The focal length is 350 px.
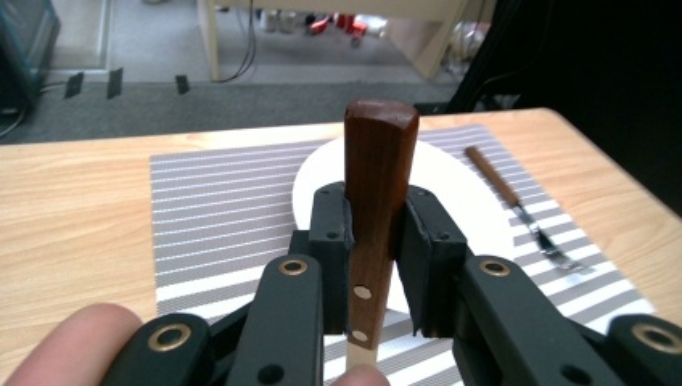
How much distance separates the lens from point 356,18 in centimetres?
235.3

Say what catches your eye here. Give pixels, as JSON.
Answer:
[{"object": "handle", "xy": [373, 200]}]

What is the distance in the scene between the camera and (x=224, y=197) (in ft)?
1.13

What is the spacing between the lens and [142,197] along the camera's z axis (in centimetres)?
32.4

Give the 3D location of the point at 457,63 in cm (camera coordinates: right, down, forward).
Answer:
(72.6, -81.0, 216.9)

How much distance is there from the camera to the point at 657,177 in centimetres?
98.5

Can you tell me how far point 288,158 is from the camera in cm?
39.8

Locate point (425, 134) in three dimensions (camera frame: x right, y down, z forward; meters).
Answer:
(0.117, -0.082, 0.486)

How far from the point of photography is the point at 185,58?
1740 mm

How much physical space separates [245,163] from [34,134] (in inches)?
51.95

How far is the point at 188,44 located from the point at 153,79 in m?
0.38

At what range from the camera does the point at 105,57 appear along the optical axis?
1.62 m

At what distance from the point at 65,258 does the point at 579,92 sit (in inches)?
56.95

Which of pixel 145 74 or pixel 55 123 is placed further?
pixel 145 74

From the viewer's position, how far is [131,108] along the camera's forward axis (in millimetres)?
1425

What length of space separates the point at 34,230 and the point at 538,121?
2.177 ft

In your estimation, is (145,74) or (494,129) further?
(145,74)

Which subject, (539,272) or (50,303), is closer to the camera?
(50,303)
